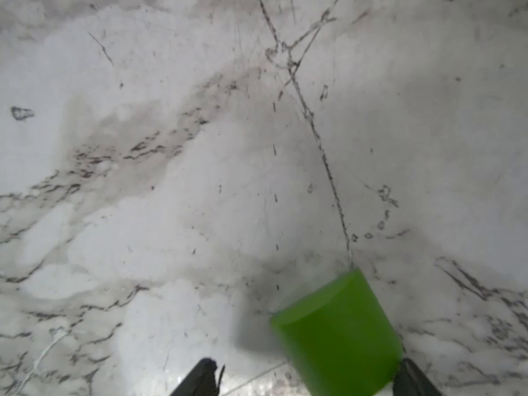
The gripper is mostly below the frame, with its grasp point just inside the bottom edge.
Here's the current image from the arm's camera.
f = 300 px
gripper-frame offset to the lime-green stub @ x=336, y=333 - Right: 1 cm / up: 2 cm / forward: 0 cm.
